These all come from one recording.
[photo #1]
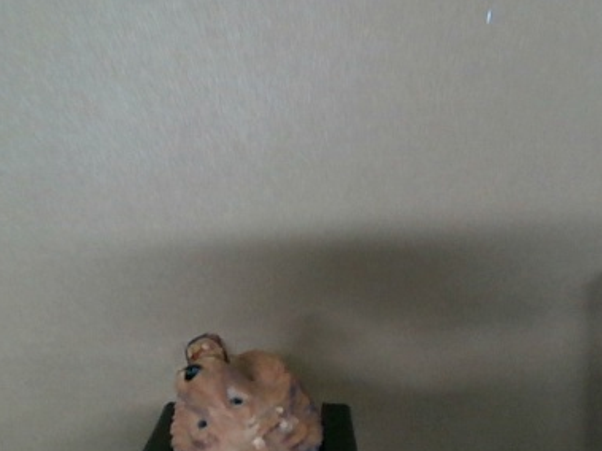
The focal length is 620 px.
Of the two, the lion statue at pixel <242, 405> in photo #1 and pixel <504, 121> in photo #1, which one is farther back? It's pixel <504, 121> in photo #1.
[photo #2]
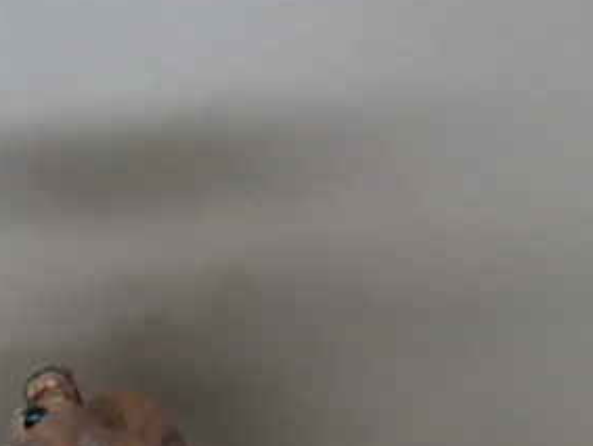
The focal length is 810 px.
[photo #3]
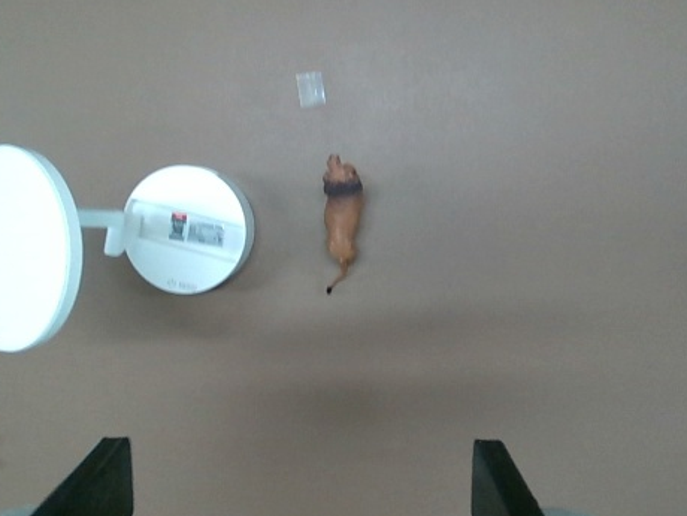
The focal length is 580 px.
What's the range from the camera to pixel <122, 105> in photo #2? Roughly 25.4 cm.
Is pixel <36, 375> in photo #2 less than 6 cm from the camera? no
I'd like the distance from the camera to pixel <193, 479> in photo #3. About 59.4 cm.
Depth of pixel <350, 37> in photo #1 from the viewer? Estimated at 18.9 cm.
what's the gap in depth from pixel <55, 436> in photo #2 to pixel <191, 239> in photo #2 Roughly 13.3 cm farther from the camera.
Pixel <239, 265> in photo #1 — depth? 19.6 cm from the camera.
